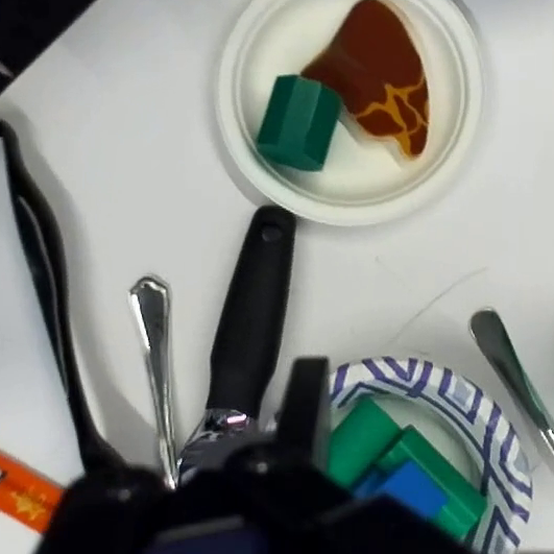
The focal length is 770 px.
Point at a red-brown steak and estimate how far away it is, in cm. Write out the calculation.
Location: (372, 52)
Edges: (336, 32), (428, 117)
Span in the image = √((428 − 336)² + (117 − 32)²) = 125 px
Actual span ≈ 6.9 cm
Depth = focal length × actual span / span in the image = 770 × 6.9 / 125 = 42.5 cm
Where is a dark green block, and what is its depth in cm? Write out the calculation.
Location: (299, 122)
Edges: (284, 167), (313, 80)
Span in the image = √((313 − 284)² + (167 − 80)²) = 92 px
Actual span ≈ 4.8 cm
Depth = focal length × actual span / span in the image = 770 × 4.8 / 92 = 40.2 cm
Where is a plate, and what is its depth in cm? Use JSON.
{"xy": [364, 185], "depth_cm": 44.1}
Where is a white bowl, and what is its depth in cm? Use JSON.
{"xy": [507, 464], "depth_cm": 40.7}
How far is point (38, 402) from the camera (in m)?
0.426
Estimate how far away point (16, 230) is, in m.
0.425
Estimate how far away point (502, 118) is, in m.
0.449
